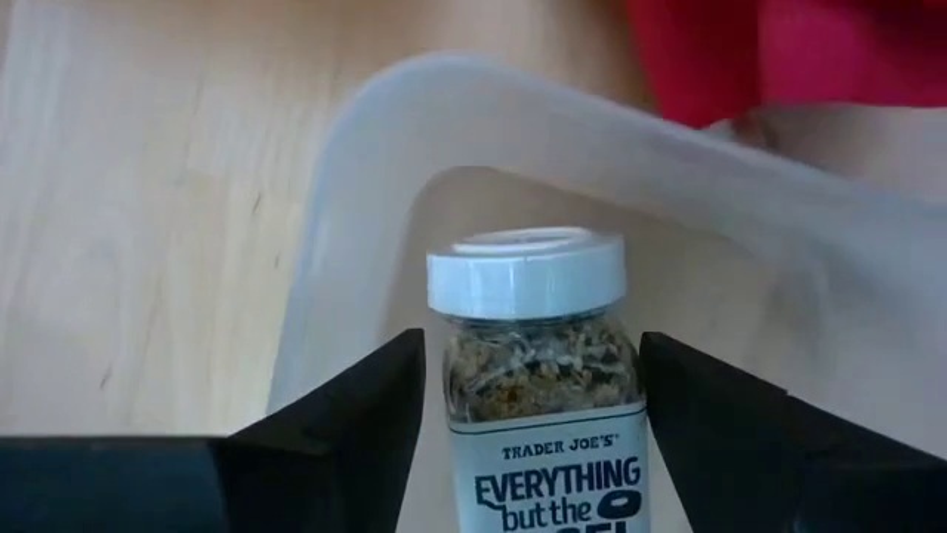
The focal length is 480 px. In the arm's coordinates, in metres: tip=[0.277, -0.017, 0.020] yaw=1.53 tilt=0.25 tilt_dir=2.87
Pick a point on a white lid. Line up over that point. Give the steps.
White lid: pixel (526, 270)
Where the gripper would land: (522, 354)
Gap right in the picture ≈ -0.003 m
Gap up in the picture ≈ 0.022 m
Picture right, in the arm's axes = (cos(yaw), sin(yaw)) = (cos(1.53), sin(1.53)) = (0.041, 0.999)
Picture up, in the arm's axes = (-sin(yaw), cos(yaw)) = (-0.999, 0.041)
Move = gap right × picture right + gap up × picture up = -0.003 × (0.041, 0.999) + 0.022 × (-0.999, 0.041) = (-0.022, -0.002) m
Target = tip + move = (0.277, -0.017) + (-0.022, -0.002) = (0.255, -0.019) m
Distance to move = √((-0.022)² + (-0.002)²) = 0.022 m
Already lined up (within 0.02 m)? 0.022 ≥ 0.02, so no
